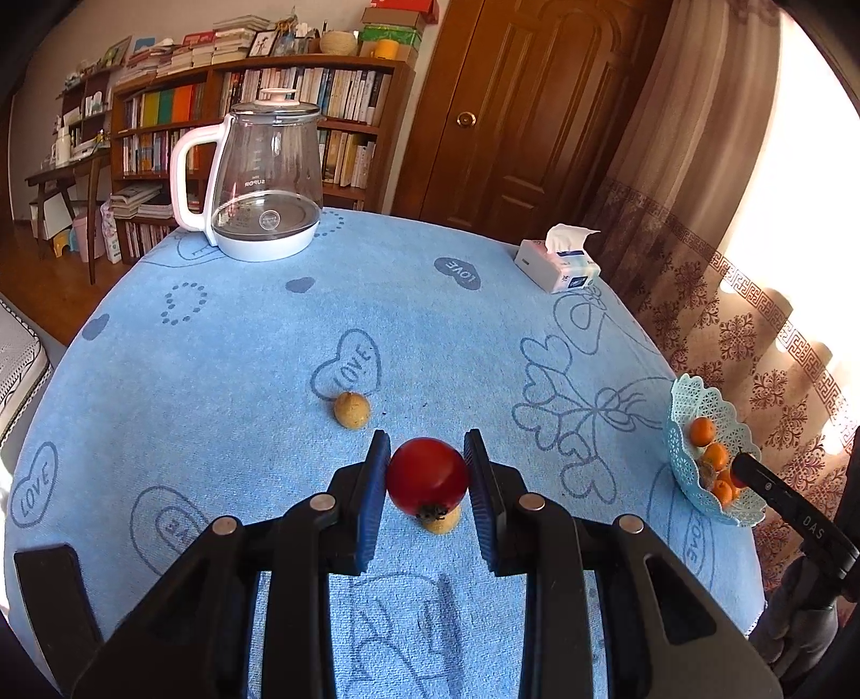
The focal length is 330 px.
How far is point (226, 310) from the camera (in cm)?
27.8
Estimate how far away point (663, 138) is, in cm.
67.2
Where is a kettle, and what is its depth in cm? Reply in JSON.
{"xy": [264, 178], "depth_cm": 30.4}
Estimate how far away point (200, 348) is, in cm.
23.8
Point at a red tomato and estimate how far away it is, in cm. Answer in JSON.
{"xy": [428, 475], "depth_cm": 10.1}
